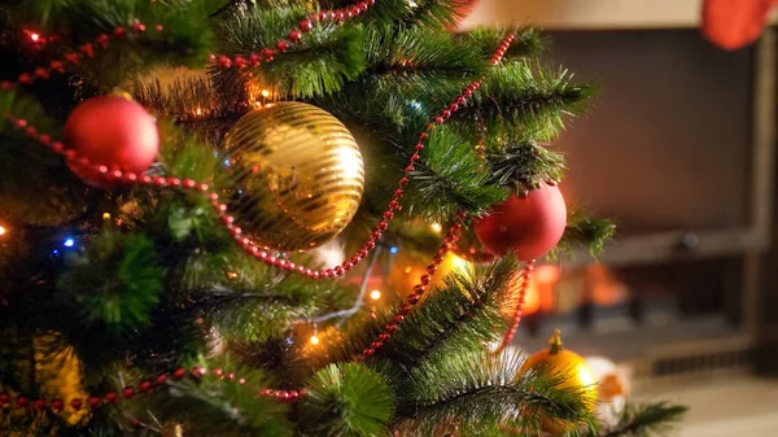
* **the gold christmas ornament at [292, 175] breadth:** 3.0 inches
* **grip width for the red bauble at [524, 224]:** 2.4 inches
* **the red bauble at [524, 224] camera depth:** 31.7 inches
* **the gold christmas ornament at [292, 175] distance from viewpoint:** 28.0 inches
